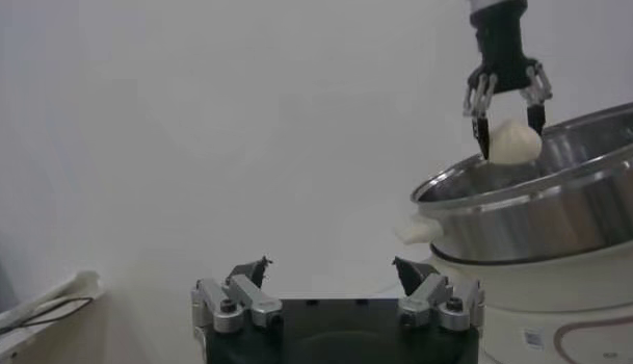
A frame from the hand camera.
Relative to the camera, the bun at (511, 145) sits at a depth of 44 cm.
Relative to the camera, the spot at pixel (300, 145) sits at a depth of 67 cm.
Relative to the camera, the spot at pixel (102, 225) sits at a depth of 66 cm.
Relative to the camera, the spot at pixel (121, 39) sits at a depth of 62 cm.
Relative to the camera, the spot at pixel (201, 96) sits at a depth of 64 cm.
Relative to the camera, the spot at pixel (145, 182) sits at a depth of 65 cm.
